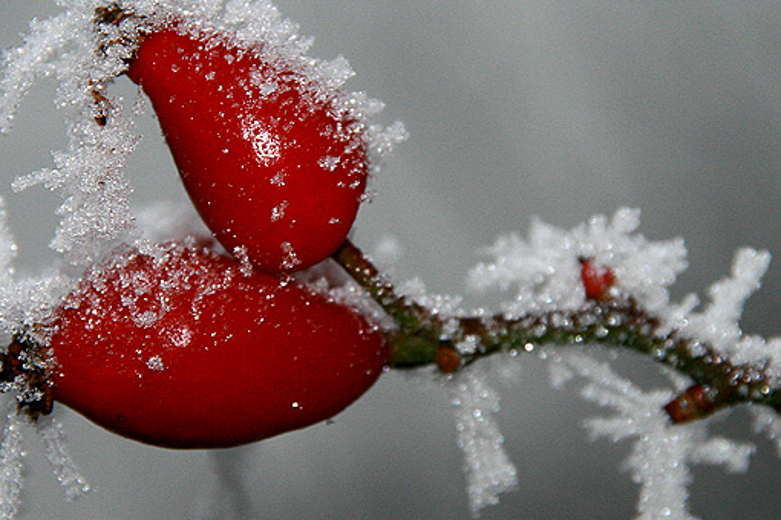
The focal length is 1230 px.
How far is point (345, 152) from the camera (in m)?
0.067
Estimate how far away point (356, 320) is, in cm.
6.9
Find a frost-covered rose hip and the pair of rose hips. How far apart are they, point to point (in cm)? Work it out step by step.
Frost-covered rose hip: at (207, 349), depth ≈ 6.7 cm
Pair of rose hips: at (212, 297), depth ≈ 6.7 cm
Offset in the image plane ≈ 0.3 cm
Depth offset = 6.7 - 6.7 = 0.0 cm
Total distance = sqrt(offset in the image plane^2 + depth offset^2) = sqrt(0.3^2 + 0.0^2) = 0.3 cm
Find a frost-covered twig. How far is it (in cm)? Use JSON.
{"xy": [450, 337], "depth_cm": 6.9}
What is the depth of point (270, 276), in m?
0.069
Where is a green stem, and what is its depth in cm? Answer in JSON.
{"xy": [728, 383], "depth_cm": 6.8}
